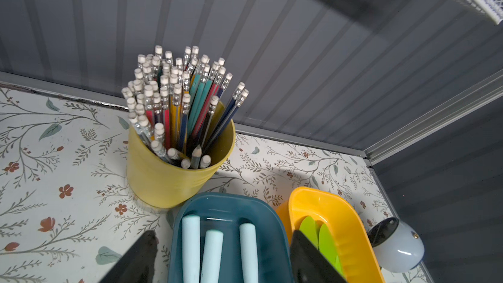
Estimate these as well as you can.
teleop check: sideways distance from claw to the dark teal plastic box at (222, 210)? Roughly 0.2cm to the right.
How far away does the dark teal plastic box at (222, 210) sit from the point where this was shot? It's roughly 32.7cm from the lens.
